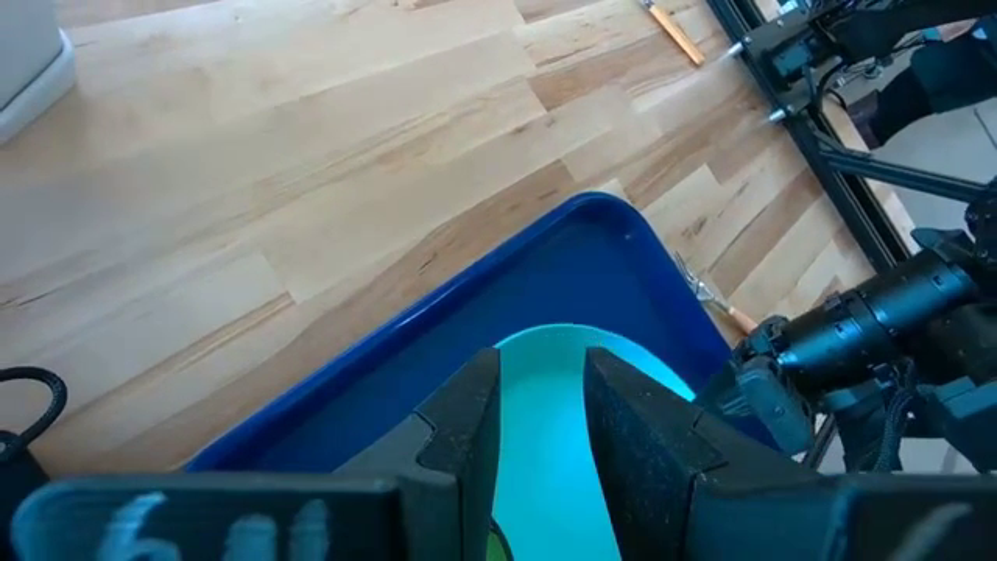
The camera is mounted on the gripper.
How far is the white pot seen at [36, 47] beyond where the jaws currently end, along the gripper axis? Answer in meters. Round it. 0.20 m forward.
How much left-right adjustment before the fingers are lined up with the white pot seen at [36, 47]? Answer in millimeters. 261 mm left to line up with the white pot seen at [36, 47].
